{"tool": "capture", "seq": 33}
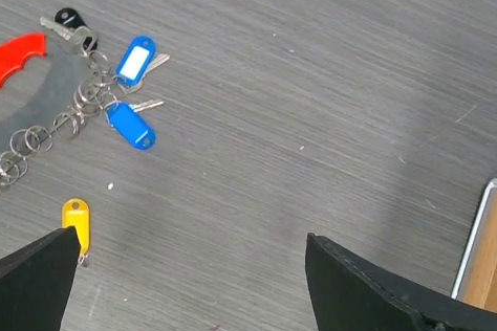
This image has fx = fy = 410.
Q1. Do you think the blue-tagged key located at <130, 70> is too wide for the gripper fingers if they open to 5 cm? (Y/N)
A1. N

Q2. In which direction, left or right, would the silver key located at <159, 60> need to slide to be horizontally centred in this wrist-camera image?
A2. right

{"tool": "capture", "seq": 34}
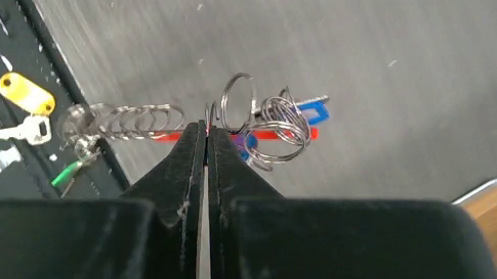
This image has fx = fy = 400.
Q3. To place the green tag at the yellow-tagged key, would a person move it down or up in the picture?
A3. up

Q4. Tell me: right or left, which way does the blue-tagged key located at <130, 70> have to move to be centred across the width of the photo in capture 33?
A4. right

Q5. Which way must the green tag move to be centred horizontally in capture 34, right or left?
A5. right

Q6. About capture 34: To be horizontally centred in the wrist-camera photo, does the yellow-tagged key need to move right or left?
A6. right

